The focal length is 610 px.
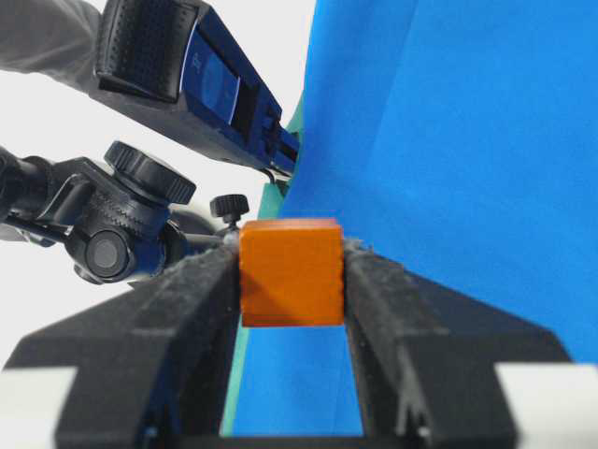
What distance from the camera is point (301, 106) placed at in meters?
0.399

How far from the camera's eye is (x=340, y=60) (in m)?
0.398

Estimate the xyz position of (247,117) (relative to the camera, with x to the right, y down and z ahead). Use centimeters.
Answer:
(-1.9, -4.7, 24.5)

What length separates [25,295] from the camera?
506mm

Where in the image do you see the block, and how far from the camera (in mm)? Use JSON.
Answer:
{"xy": [291, 272], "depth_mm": 133}

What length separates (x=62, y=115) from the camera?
1.647 feet

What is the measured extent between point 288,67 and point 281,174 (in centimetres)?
10.4

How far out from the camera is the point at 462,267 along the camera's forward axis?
38.3 centimetres

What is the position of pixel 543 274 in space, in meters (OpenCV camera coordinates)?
(0.152, 0.025, 0.372)

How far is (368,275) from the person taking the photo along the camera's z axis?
0.399 ft

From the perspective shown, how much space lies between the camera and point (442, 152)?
0.389m

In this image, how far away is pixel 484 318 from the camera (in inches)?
3.82

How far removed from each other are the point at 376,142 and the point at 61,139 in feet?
0.877

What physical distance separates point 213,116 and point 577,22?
27.8 cm

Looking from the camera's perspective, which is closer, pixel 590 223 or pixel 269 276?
pixel 269 276

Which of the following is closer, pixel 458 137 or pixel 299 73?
pixel 458 137

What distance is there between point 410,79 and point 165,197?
0.196 m

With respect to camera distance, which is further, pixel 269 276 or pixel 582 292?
pixel 582 292
